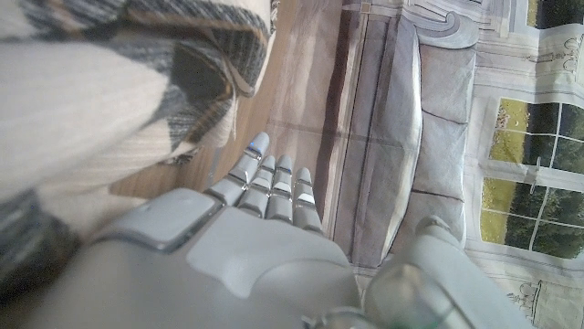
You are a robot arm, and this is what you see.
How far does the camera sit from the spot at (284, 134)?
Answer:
Looks like 52.6 cm.
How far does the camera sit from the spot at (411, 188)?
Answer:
Looks like 49.4 cm.
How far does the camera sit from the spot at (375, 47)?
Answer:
Looks like 50.7 cm.
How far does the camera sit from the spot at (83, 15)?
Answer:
Looks like 6.8 cm.
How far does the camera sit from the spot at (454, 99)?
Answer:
Looks like 53.3 cm.
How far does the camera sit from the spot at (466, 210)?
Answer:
Looks like 51.2 cm.
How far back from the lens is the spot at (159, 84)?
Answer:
It's 6.9 cm away.
